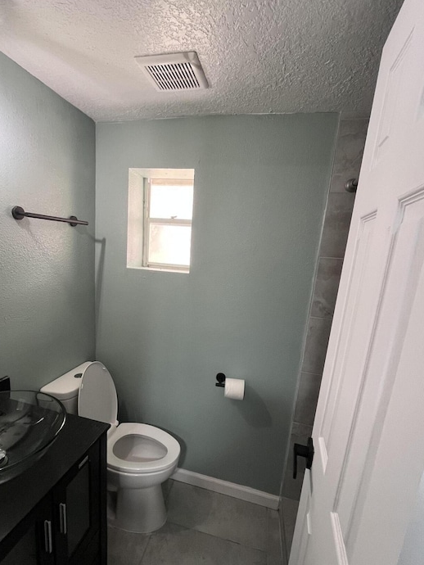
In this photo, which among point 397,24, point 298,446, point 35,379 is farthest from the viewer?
point 35,379

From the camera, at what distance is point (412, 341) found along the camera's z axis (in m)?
0.40

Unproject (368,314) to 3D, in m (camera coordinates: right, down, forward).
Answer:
(0.32, 0.07, 0.61)

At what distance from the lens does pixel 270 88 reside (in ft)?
4.33

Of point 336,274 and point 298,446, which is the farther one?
point 336,274

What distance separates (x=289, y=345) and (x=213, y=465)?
987mm

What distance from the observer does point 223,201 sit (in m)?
1.63

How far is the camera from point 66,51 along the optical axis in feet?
3.70

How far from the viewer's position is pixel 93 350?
6.18 feet

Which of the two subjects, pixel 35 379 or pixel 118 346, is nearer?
pixel 35 379

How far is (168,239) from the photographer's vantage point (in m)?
1.97

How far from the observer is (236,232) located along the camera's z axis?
163cm

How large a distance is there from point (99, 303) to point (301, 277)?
128 centimetres

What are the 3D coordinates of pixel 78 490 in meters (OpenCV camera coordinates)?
(-0.52, 0.81, 1.02)

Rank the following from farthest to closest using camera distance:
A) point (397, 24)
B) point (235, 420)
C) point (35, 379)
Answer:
point (235, 420), point (35, 379), point (397, 24)

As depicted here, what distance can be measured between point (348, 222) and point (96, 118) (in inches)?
59.1

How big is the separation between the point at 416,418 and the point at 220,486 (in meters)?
1.92

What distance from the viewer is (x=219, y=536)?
5.07 feet

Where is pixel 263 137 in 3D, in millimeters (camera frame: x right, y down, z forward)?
(256, -735, 1564)

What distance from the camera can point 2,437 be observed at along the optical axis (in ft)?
3.35

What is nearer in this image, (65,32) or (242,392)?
(65,32)

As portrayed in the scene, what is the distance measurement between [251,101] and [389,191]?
1.08 meters

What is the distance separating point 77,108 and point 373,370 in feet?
5.99
